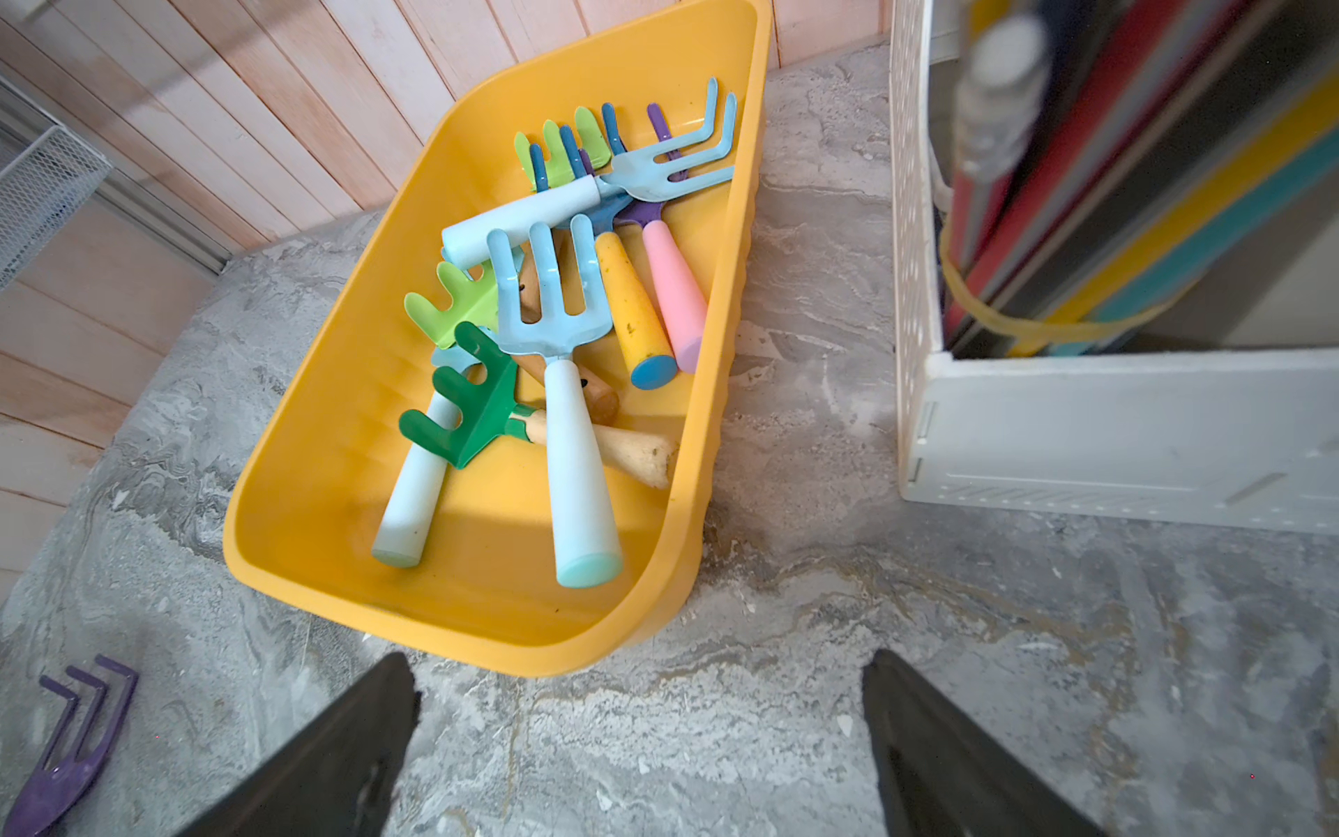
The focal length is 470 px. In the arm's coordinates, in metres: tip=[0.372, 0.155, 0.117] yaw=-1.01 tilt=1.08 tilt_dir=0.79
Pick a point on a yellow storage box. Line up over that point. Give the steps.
Yellow storage box: at (465, 636)
Going straight down, the gripper lands at: (753, 705)
Gap right in the picture: about -0.078 m
Gap up in the picture: about 0.016 m
Picture right, in the arm's axes = (cos(yaw), sin(yaw)) = (cos(-1.01), sin(-1.01)) = (0.532, -0.847)
Picture up, in the arm's axes = (-sin(yaw), cos(yaw)) = (0.847, 0.532)
Move = gap right * picture right + gap up * picture up = -0.078 * (0.532, -0.847) + 0.016 * (0.847, 0.532) = (-0.028, 0.075) m
Target = tip + move = (0.372, 0.155) + (-0.028, 0.075) = (0.344, 0.230) m
Length of the move = sqrt((-0.028)^2 + 0.075^2) = 0.080 m
Lined up already (within 0.02 m)? 0.080 >= 0.02, so no
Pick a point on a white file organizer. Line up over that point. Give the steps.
White file organizer: at (1086, 434)
Going straight down, the gripper lands at: (753, 705)
Gap right in the picture: about 0.107 m
Gap up in the picture: about 0.056 m
Picture right, in the arm's axes = (cos(yaw), sin(yaw)) = (cos(-1.01), sin(-1.01)) = (0.532, -0.847)
Picture up, in the arm's axes = (-sin(yaw), cos(yaw)) = (0.847, 0.532)
Move = gap right * picture right + gap up * picture up = 0.107 * (0.532, -0.847) + 0.056 * (0.847, 0.532) = (0.104, -0.061) m
Target = tip + move = (0.372, 0.155) + (0.104, -0.061) = (0.476, 0.094) m
Length of the move = sqrt(0.104^2 + (-0.061)^2) = 0.121 m
Lined up already (within 0.02 m)? 0.121 >= 0.02, so no
